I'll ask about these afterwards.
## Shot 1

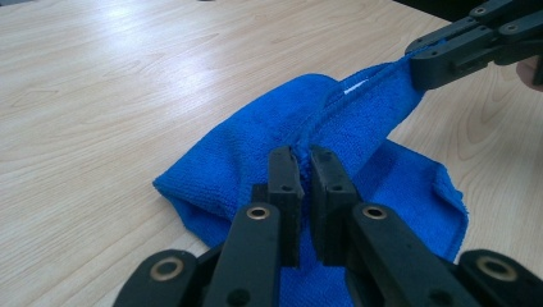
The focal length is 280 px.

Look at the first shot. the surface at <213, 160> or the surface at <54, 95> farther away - the surface at <54, 95>
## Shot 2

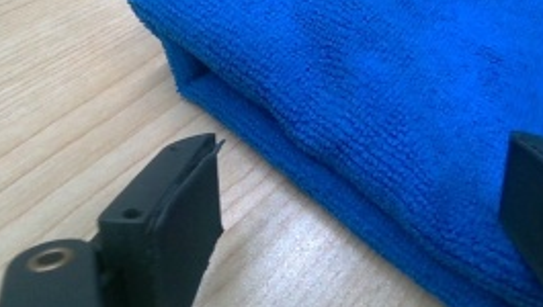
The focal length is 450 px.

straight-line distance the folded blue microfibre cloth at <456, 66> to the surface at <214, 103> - 0.07 metres
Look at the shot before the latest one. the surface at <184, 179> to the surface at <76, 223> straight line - 0.07 metres
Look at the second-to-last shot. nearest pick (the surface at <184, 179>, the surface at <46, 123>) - the surface at <184, 179>
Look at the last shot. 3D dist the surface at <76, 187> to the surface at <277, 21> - 0.07 metres
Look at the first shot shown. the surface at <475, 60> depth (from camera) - 0.15 metres
